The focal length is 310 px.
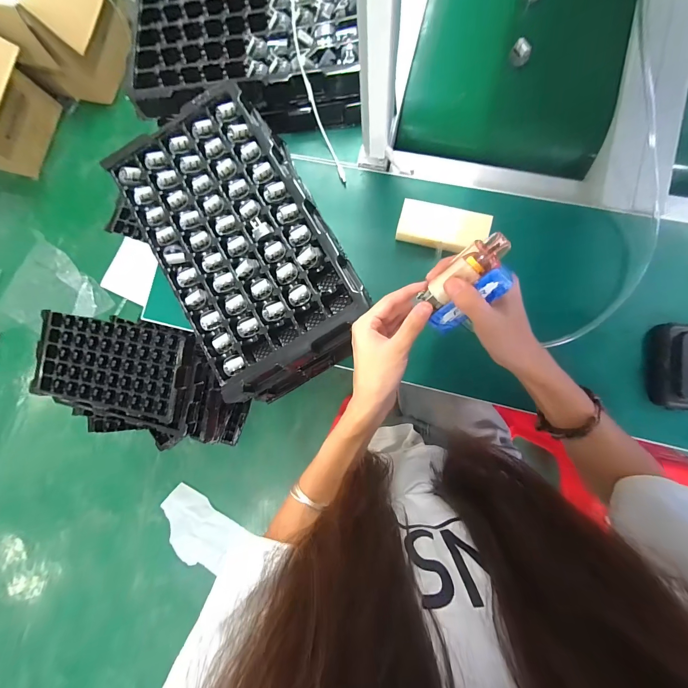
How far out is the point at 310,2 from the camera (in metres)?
0.437

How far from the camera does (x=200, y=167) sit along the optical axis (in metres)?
0.405

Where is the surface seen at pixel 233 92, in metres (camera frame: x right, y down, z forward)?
(-0.141, -0.319, 0.398)

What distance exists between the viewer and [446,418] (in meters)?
0.521

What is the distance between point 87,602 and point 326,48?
1.878 m

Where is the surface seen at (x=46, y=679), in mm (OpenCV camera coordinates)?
(-1156, 1300, 1217)

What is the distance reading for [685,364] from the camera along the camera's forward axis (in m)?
0.388

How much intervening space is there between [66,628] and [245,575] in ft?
2.463

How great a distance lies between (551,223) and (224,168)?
1.482 feet

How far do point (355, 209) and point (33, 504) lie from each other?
170.1cm

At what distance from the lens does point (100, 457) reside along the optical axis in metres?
1.210

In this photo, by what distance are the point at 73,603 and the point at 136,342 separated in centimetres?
123.9

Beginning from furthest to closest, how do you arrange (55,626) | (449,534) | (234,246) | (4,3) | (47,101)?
(47,101) → (55,626) → (4,3) → (234,246) → (449,534)

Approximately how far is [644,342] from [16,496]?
204.3cm

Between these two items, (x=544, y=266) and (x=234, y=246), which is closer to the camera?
(x=234, y=246)

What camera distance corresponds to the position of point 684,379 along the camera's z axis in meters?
0.387

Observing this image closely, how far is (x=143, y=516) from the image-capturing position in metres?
1.188

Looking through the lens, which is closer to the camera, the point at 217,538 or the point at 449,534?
the point at 449,534

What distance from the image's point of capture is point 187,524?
46.38 inches

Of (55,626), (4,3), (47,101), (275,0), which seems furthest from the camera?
(47,101)

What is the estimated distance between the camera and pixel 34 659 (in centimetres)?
124.6

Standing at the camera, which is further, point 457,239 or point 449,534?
point 457,239

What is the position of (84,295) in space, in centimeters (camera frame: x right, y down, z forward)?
(-106.8, -19.7, 128.9)
